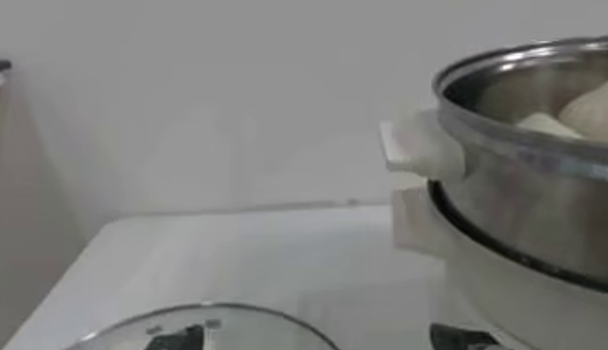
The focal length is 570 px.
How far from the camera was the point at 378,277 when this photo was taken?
22.29 inches

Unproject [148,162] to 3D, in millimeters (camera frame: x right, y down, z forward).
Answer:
(-201, -16, 726)

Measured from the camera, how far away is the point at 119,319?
0.533 metres

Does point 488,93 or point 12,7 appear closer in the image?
point 488,93

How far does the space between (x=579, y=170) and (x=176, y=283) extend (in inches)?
17.11

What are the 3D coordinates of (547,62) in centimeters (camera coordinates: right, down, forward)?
(19.3, -8.9, 45.7)

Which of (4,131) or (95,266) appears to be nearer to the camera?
(95,266)

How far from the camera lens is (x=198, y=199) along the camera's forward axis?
0.741 metres

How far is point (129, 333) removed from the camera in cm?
50.3

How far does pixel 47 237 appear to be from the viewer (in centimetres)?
76.7

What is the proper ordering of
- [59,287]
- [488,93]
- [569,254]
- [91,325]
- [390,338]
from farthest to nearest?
[59,287], [91,325], [390,338], [488,93], [569,254]

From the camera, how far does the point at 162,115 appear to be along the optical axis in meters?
0.705

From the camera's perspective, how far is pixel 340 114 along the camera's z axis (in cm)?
69.3

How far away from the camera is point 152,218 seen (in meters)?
0.739

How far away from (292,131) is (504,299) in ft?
1.386

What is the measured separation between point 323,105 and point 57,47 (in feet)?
1.082

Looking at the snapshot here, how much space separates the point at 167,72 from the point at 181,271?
0.244 metres

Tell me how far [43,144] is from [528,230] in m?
0.629

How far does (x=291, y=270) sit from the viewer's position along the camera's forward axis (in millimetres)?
594

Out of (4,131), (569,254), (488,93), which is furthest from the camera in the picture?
(4,131)

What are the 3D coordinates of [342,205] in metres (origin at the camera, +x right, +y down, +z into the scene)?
(0.049, 0.039, 0.728)

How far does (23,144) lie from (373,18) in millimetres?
470

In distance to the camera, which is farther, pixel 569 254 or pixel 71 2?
pixel 71 2
